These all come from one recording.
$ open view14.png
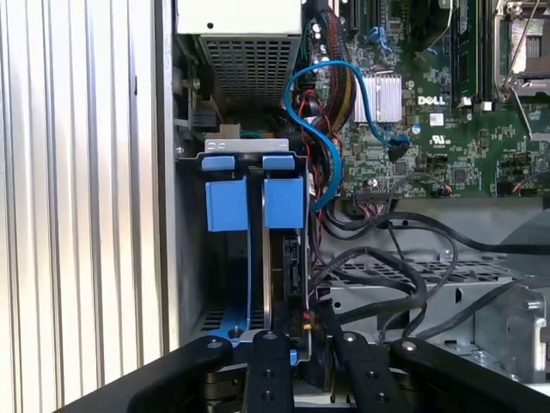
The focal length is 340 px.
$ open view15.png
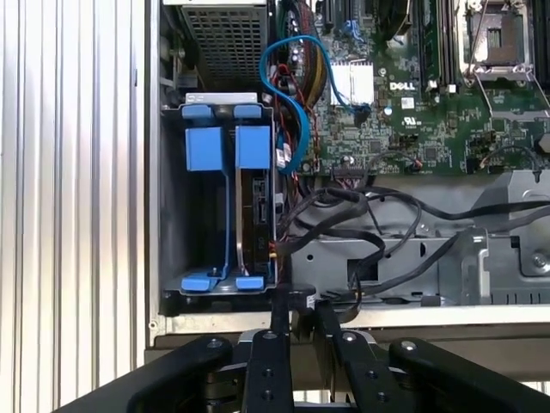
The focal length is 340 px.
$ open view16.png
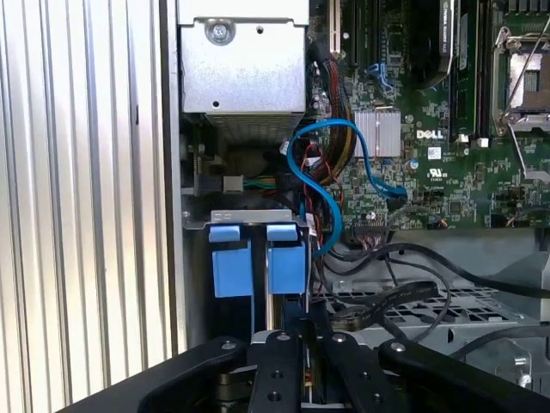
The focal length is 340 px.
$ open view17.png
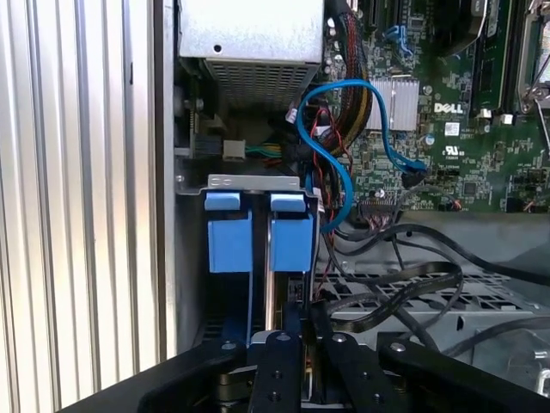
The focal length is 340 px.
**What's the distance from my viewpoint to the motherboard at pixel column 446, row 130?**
~30.4 cm

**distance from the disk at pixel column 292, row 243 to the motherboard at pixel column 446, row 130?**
~21.7 cm

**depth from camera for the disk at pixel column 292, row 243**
~16.9 cm

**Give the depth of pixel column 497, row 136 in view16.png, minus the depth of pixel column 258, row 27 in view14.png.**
16.4 cm

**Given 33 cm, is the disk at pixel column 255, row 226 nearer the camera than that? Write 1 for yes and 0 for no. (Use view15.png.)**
1

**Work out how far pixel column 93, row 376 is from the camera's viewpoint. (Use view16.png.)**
~33.3 cm

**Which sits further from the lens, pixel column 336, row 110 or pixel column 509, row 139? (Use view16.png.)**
pixel column 509, row 139

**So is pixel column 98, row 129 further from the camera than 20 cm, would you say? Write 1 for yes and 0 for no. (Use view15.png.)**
1

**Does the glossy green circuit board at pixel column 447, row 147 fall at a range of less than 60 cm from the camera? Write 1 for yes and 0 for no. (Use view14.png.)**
1

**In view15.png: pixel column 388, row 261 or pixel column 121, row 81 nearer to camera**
pixel column 388, row 261

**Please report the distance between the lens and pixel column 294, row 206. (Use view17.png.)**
~16.2 cm

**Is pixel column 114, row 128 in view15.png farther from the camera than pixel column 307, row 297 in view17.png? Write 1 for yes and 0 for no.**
1

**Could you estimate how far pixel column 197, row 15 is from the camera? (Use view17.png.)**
~14.3 cm

